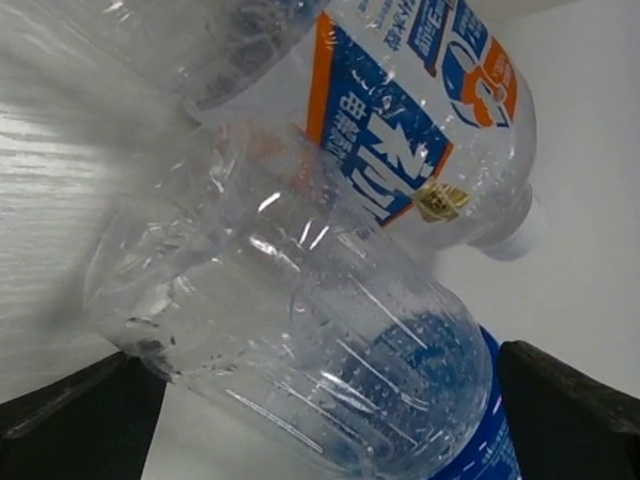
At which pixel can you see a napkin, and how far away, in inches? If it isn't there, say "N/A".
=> N/A
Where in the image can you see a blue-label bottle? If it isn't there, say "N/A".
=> [346, 369]
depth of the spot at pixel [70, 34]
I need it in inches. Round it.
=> Along the camera's viewing axis, the spot at pixel [70, 34] is 6 inches out.
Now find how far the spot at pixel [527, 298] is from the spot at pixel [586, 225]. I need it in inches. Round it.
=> The 3D distance between the spot at pixel [586, 225] and the spot at pixel [527, 298] comes to 4 inches.
